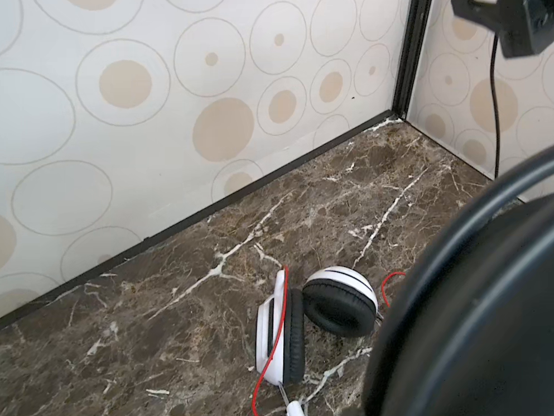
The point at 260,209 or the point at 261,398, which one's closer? The point at 261,398 is closer.
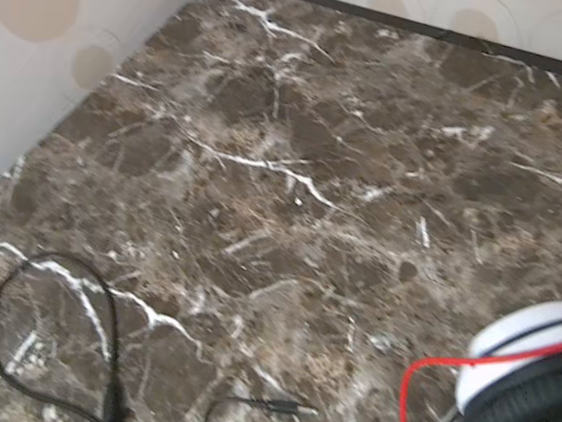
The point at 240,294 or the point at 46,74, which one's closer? The point at 240,294 is closer.
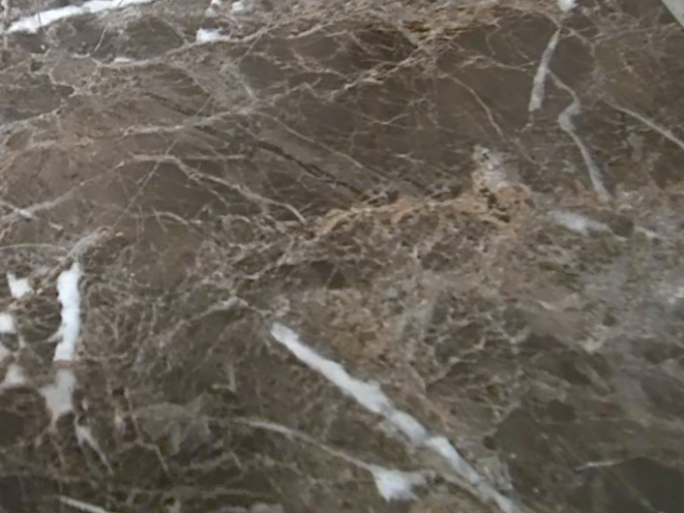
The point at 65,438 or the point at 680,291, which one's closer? The point at 65,438 is closer.
